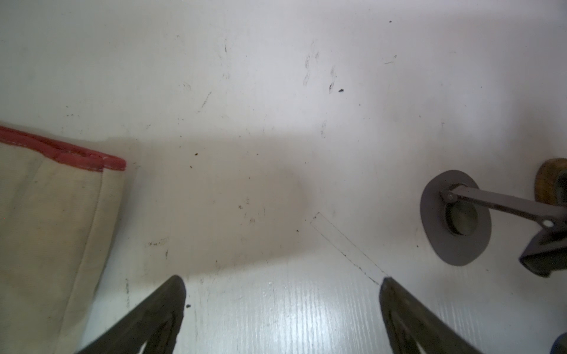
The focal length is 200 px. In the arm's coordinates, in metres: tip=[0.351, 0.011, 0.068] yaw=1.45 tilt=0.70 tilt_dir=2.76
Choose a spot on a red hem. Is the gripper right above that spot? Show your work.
Red hem: at (71, 155)
Where the gripper would land: (265, 264)
Error right in the picture ≈ -0.122 m
Error up in the picture ≈ 0.067 m
Picture right, in the arm's axes = (cos(yaw), sin(yaw)) = (cos(1.45), sin(1.45)) = (0.121, 0.993)
Picture up, in the arm's axes = (-sin(yaw), cos(yaw)) = (-0.993, 0.121)
Move = error right × picture right + error up × picture up = -0.122 × (0.121, 0.993) + 0.067 × (-0.993, 0.121) = (-0.081, -0.113) m
New position = tip + move = (0.351, 0.011) + (-0.081, -0.113) = (0.270, -0.102) m
Length of the move = √((-0.081)² + (-0.113)²) = 0.139 m
Lined up (within 0.02 m)? 0.139 ≥ 0.02, so no
